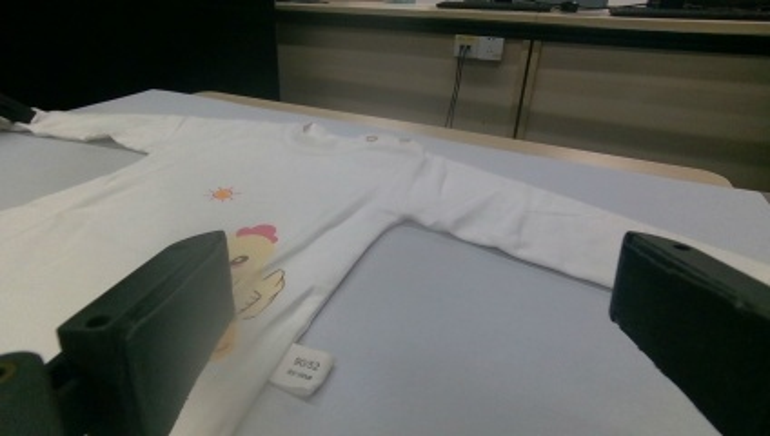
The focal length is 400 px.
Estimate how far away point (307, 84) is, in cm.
173.2
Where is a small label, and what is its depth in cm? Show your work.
Pixel: (302, 369)
Endpoints: (292, 391), (313, 349)
Span in the image = sqrt((313 - 292)**2 + (391 - 349)**2) = 47 px
Real span ~ 2.1 cm
Depth = focal length * real span / span in the image = 400 * 2.1 / 47 = 17.9 cm
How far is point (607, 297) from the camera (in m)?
0.23
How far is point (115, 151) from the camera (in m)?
0.41
